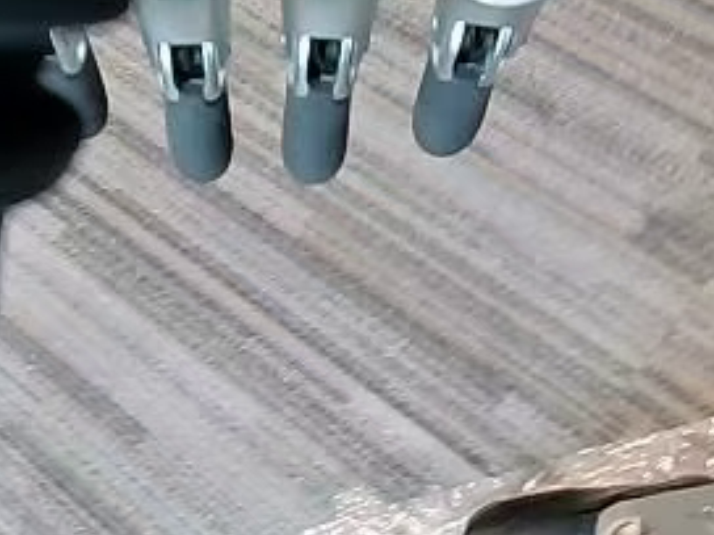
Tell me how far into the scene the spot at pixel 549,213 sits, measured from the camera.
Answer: About 58.4 cm.
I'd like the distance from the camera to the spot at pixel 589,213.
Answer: About 58.0 cm.
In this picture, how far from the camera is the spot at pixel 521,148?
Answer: About 59.9 cm.
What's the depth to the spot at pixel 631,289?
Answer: About 56.4 cm.
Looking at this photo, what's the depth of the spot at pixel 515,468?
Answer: About 54.6 cm.
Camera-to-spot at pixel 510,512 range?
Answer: About 53.1 cm.
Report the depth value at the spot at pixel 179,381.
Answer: About 60.0 cm.
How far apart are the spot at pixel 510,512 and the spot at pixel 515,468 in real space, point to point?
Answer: About 3.1 cm.
